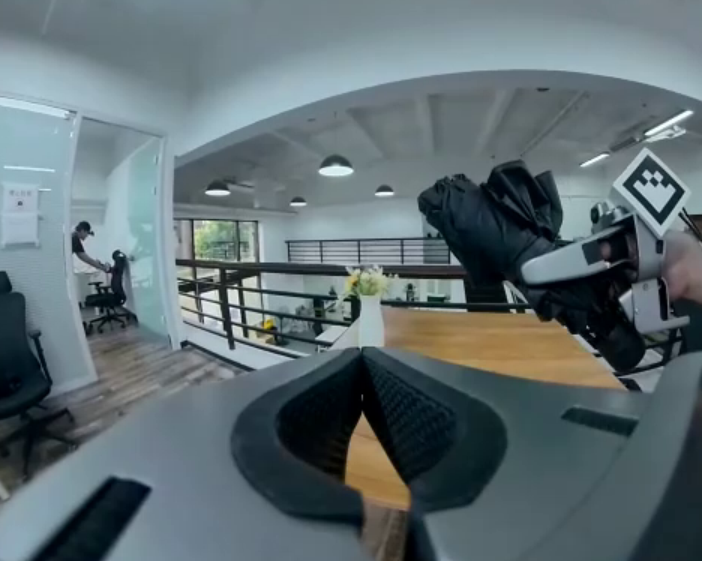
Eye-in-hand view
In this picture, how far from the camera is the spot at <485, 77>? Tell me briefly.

Depth: 2.9 feet.

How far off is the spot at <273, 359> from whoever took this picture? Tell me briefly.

That's 6.6 feet.

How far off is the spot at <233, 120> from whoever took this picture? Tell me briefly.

I'd say 5.1 feet.

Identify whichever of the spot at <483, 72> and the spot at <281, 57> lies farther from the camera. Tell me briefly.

The spot at <281, 57> is the farther one.

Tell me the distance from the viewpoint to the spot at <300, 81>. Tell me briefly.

Depth: 4.1 feet.

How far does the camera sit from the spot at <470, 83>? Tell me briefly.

3.2 feet, roughly.

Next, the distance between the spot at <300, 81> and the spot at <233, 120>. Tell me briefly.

They're about 2.4 feet apart.

